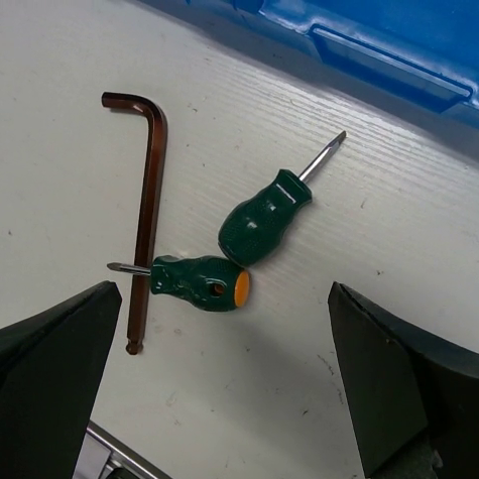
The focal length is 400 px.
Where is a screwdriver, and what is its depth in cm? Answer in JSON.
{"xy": [252, 231], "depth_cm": 22.2}
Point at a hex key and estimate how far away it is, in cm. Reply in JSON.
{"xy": [129, 103], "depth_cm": 25.7}
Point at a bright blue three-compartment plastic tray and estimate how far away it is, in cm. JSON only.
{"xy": [417, 54], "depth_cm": 16.6}
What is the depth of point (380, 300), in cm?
23.5
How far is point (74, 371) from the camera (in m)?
0.11
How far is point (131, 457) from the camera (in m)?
0.30
